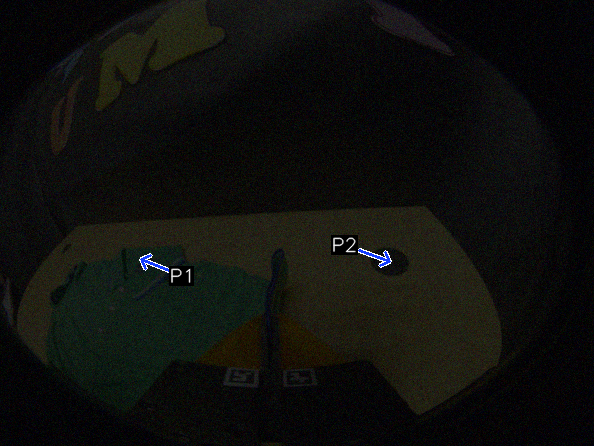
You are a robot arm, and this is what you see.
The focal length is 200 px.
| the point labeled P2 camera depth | 23 cm |
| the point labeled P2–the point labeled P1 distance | 39 cm |
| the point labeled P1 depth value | 26 cm |
